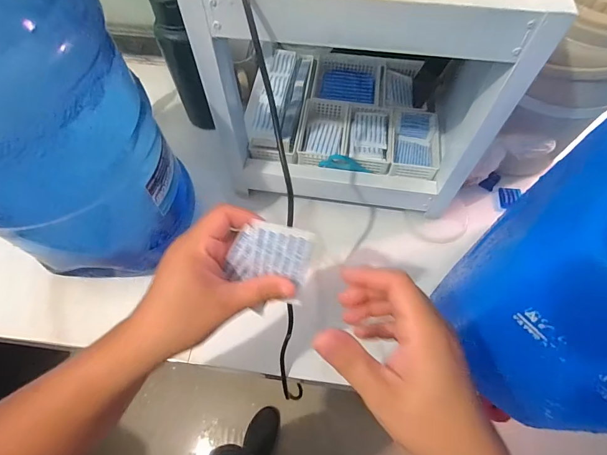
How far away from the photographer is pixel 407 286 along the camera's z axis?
25.6cm

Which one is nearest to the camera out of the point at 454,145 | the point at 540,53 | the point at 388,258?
the point at 540,53

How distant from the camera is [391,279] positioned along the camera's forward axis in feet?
0.857

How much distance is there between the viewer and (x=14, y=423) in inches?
10.72

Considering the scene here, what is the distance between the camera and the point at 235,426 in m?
1.282

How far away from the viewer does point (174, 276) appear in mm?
281

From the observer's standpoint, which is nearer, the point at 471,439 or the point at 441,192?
the point at 471,439

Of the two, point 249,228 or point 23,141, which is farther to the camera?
point 23,141

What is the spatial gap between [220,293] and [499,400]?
0.316 meters

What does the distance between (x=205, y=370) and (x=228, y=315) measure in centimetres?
118.9

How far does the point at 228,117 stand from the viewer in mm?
470

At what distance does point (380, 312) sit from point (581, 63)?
1.386 feet

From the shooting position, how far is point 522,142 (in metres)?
0.544

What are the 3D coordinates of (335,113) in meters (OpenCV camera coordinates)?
(0.057, -0.202, 0.636)

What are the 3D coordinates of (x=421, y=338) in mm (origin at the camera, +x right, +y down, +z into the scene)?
(78, 73, 237)

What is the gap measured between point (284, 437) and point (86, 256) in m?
1.020

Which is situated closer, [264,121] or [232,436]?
[264,121]

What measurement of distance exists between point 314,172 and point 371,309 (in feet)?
1.040

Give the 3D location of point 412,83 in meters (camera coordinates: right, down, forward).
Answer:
(0.202, -0.266, 0.661)

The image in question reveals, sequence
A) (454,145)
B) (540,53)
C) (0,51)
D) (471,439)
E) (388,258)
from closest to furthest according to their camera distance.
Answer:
1. (471,439)
2. (0,51)
3. (540,53)
4. (454,145)
5. (388,258)

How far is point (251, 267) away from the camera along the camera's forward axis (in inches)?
11.94

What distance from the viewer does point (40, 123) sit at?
1.002ft

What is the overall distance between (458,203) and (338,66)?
34.0 cm
